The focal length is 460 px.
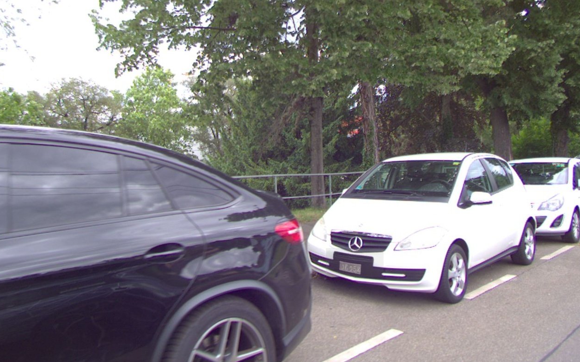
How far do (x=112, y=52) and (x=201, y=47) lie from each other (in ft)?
8.07

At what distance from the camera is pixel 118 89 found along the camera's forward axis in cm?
4539

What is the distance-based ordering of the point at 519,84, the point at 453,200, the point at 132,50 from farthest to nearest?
the point at 519,84 → the point at 132,50 → the point at 453,200

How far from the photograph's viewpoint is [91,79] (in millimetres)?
40980

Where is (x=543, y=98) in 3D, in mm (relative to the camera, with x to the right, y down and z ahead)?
(9867, -3182, 19453)

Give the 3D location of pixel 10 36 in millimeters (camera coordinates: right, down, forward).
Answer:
(-5801, -2895, 8693)

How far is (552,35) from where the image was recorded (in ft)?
56.4

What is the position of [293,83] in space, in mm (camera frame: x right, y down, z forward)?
(48, -1639, 7994)

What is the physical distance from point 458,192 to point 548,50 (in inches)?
691

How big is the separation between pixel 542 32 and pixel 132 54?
14880 mm

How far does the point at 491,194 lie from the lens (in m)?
5.66

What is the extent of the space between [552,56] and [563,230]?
12823 millimetres

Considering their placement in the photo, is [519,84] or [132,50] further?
[519,84]

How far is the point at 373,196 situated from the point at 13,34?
7.63m

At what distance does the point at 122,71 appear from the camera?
10221 millimetres

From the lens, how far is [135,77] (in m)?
47.6

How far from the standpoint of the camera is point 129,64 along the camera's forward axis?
10167 mm

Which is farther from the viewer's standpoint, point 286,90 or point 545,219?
point 545,219

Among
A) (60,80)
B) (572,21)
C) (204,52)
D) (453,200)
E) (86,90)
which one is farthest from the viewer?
(60,80)

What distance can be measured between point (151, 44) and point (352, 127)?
19.1m

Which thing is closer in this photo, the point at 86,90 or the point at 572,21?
the point at 572,21

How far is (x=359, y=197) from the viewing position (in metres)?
6.01

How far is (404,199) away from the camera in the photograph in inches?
221
